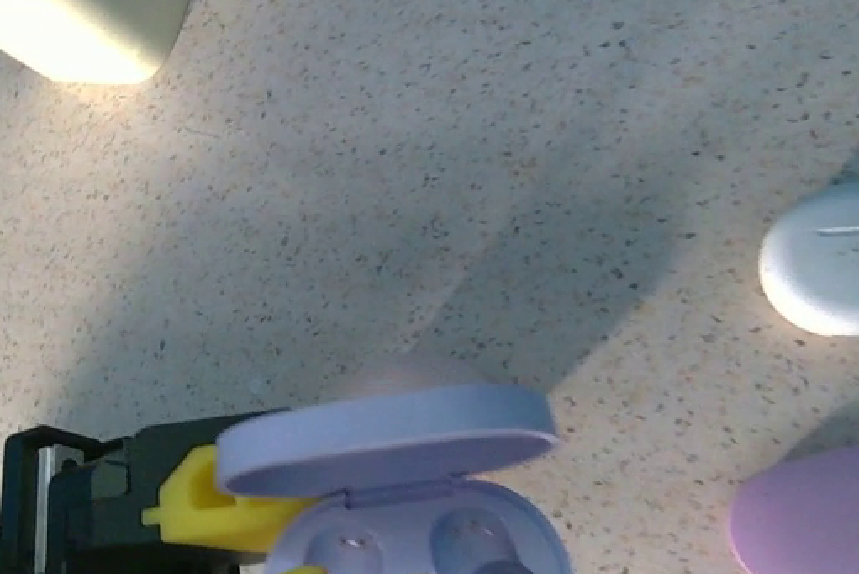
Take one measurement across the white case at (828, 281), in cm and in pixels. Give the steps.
Real size: about 4.8 cm
Endpoints: (828, 187), (828, 335)
Size in the image = 335 - 187 = 148 px
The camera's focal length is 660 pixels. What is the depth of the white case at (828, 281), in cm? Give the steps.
Distance = focal length * real size / size in the image = 660 * 4.8 / 148 = 21.4 cm
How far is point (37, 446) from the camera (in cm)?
15.7
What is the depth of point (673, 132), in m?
0.25
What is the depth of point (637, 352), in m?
0.24
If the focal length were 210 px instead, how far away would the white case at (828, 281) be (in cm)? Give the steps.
Distance = focal length * real size / size in the image = 210 * 4.8 / 148 = 6.8 cm
